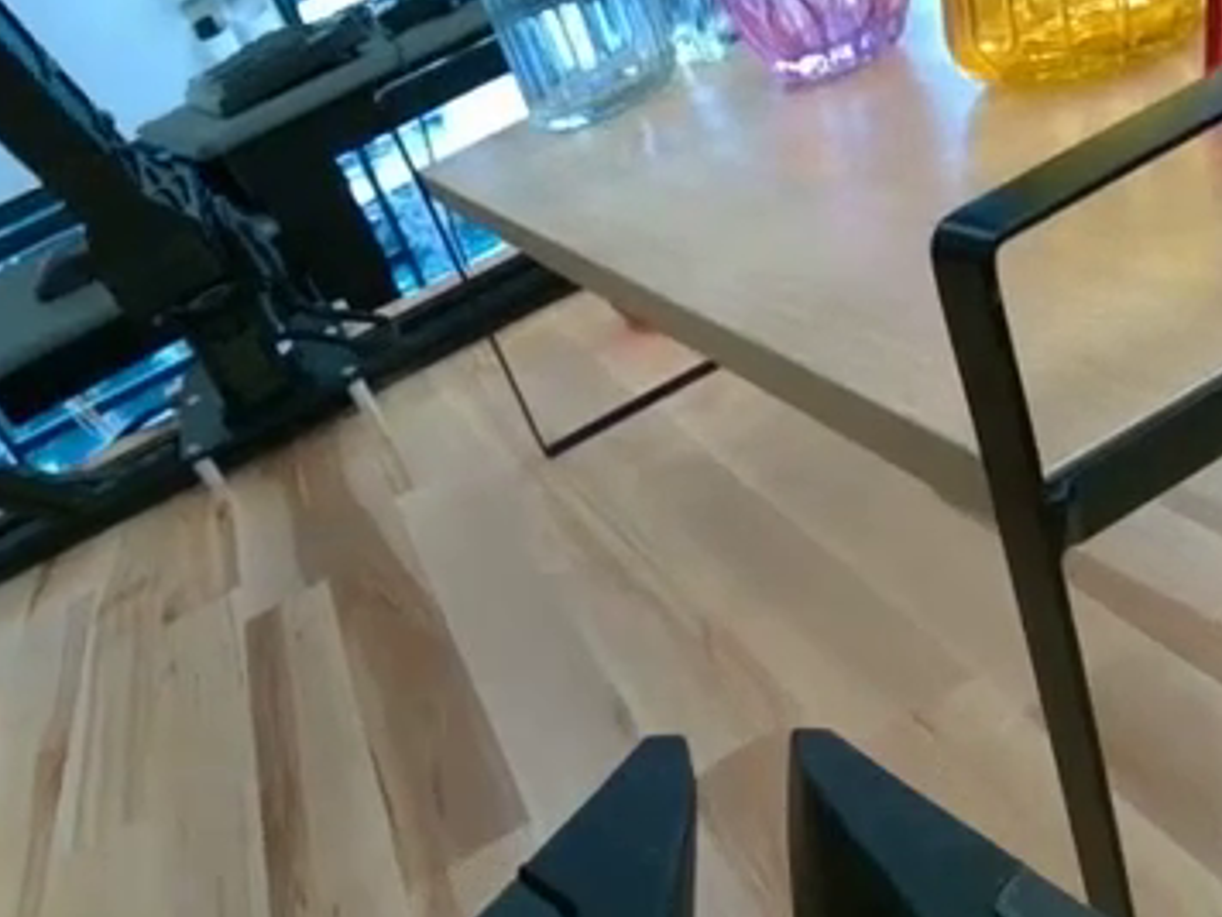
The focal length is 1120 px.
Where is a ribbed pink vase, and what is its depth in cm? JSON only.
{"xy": [822, 18], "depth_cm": 33.3}
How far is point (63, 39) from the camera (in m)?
2.835
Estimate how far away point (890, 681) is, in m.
0.336
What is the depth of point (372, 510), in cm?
58.2
